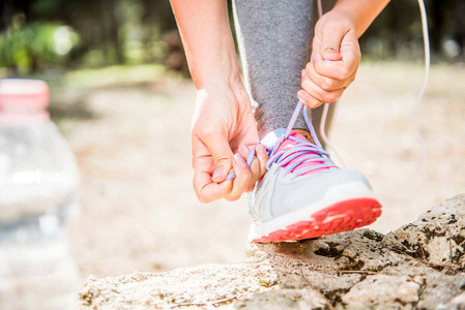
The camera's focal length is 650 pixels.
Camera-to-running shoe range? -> 72.9 cm
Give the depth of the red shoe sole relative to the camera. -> 71.1 cm
